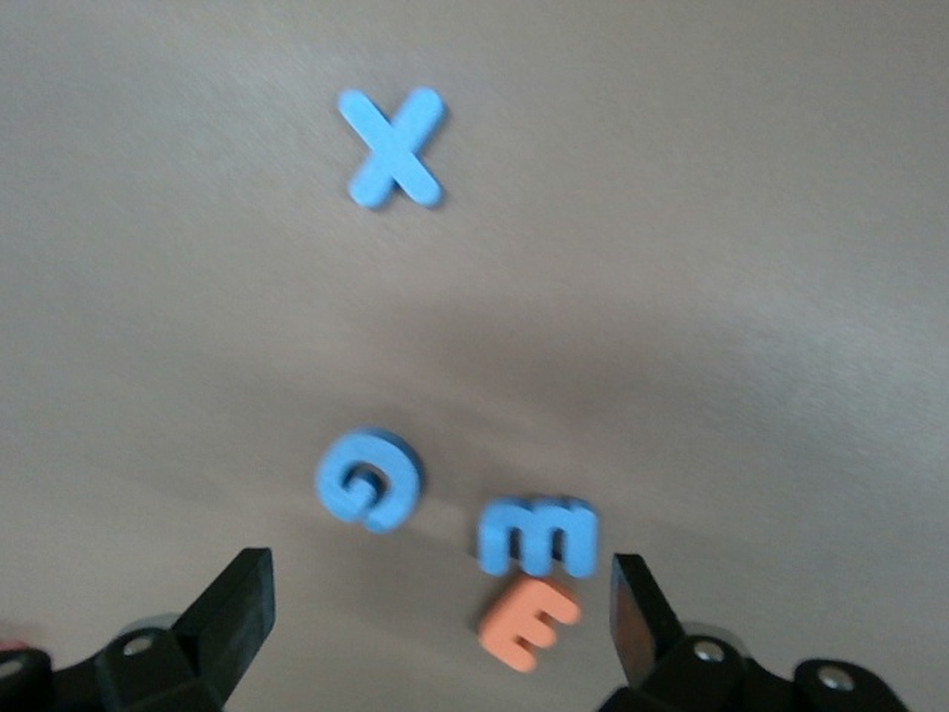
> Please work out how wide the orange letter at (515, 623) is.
23 millimetres.
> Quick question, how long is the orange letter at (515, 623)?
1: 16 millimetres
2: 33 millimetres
2
